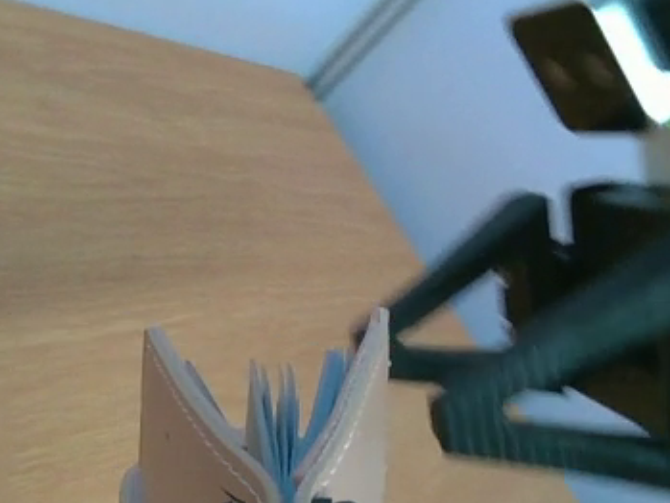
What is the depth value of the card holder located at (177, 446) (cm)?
11.8
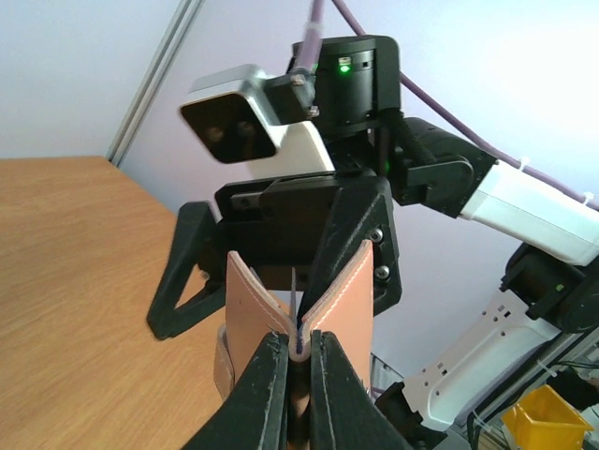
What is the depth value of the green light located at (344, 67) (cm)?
22.8
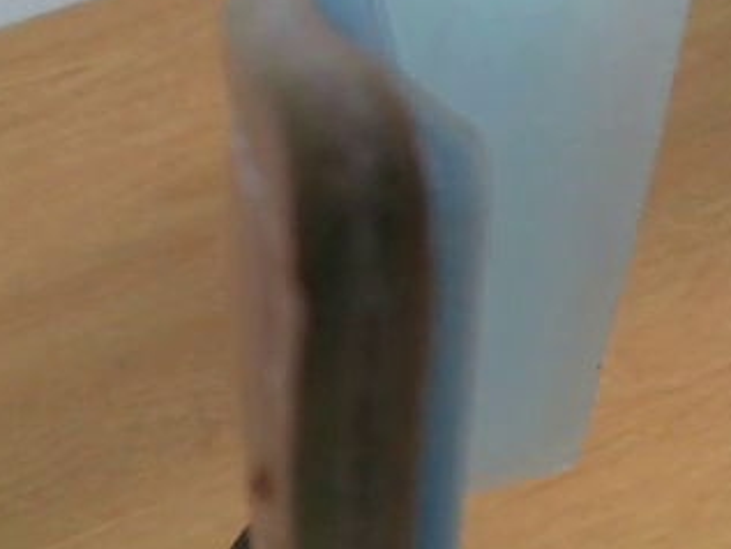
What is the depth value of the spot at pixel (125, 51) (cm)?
51.1
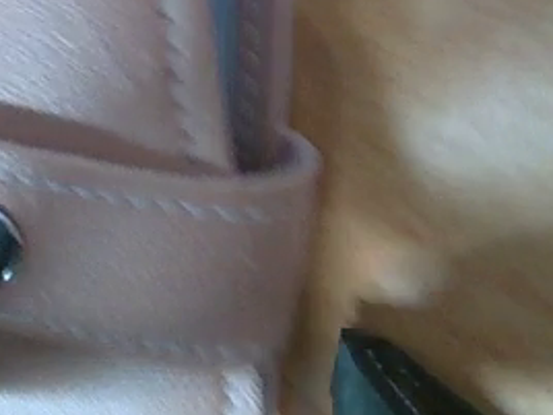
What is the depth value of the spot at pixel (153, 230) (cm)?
8.3
